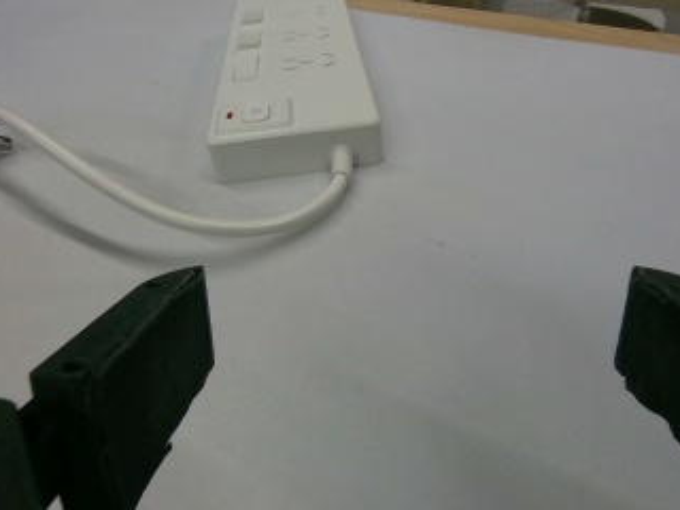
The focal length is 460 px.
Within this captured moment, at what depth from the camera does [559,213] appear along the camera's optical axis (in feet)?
0.663

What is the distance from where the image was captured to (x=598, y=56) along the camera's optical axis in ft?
1.005

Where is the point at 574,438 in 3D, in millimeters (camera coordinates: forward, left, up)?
(134, -71, -55)

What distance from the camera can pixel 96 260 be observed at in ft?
0.693

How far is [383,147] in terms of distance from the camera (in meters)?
0.251

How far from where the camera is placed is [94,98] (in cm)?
32.6

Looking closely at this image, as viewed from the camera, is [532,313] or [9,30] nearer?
[532,313]

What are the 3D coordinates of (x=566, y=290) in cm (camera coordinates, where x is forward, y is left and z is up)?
(17.2, -8.8, -1.4)

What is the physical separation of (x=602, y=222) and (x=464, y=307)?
80 millimetres

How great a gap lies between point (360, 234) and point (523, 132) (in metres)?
0.118

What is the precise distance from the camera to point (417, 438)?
0.458 ft

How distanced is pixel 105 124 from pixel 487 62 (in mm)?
255

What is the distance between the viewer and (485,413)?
14.2 cm

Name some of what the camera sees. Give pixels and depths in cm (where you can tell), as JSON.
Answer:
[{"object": "square switch", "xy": [253, 113], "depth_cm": 23.8}, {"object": "cable", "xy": [181, 219]}, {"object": "strip", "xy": [294, 81], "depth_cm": 26.1}]

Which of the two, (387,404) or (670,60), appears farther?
(670,60)

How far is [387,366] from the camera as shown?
15.8 centimetres
